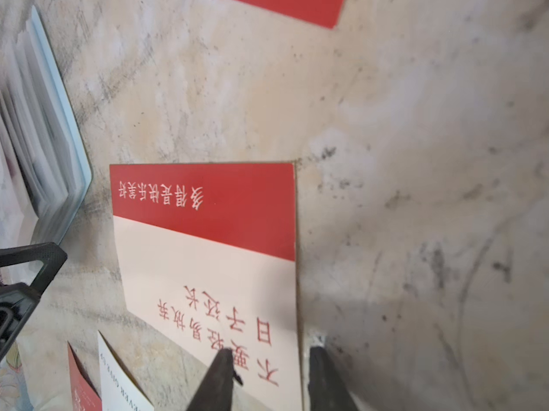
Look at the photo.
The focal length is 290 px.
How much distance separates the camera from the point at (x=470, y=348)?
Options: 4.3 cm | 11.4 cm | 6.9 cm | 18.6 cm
6.9 cm
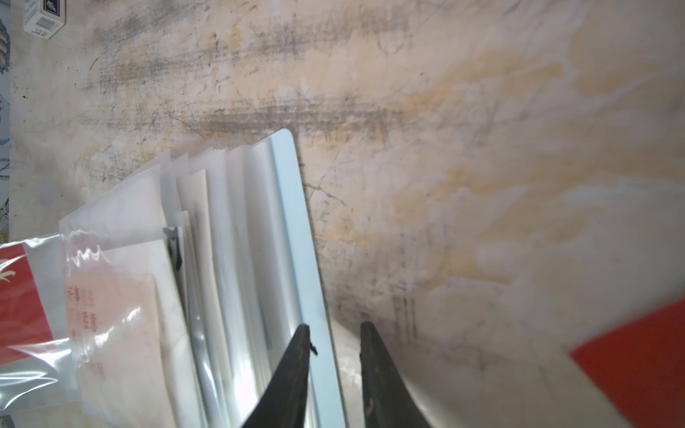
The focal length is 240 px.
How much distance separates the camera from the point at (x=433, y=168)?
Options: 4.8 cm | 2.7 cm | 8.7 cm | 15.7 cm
8.7 cm
